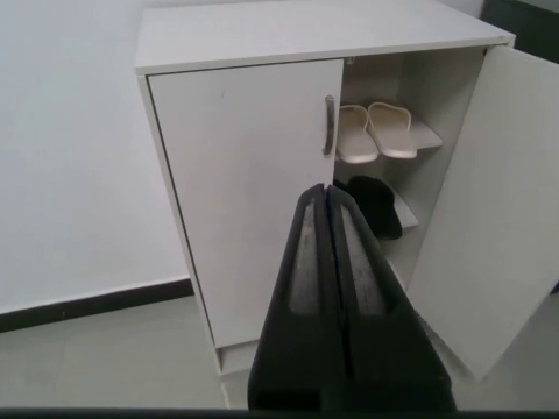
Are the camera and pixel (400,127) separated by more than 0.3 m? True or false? True
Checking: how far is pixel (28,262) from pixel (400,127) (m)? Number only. 0.853
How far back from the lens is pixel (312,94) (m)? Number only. 0.483
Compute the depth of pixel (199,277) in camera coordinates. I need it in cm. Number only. 63.6
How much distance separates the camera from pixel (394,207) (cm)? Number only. 83.6
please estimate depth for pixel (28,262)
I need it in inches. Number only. 34.8
